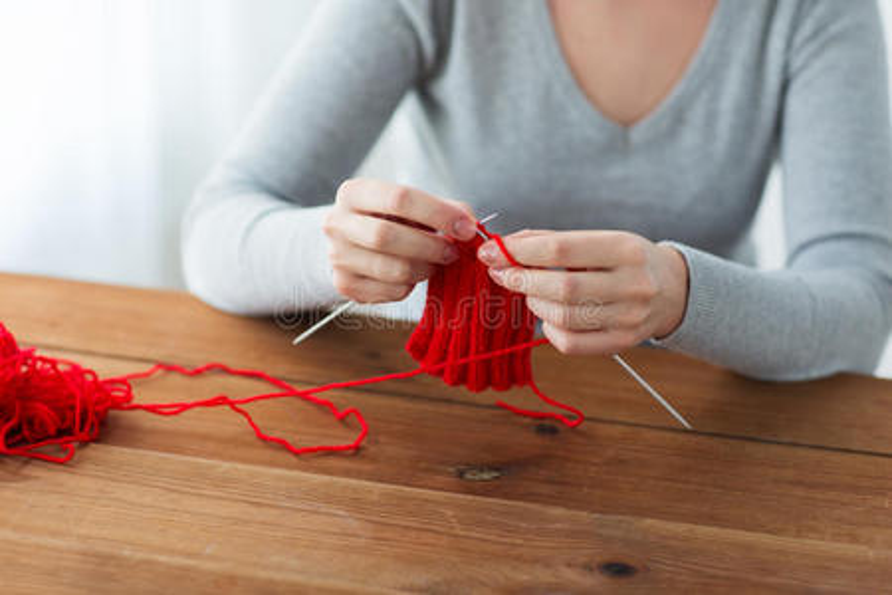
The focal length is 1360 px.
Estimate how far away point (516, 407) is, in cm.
96.6
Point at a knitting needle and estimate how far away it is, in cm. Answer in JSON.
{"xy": [625, 365], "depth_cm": 94.0}
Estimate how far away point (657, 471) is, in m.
0.895
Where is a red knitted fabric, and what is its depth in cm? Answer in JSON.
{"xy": [472, 326], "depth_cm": 92.0}
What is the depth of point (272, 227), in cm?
102.7
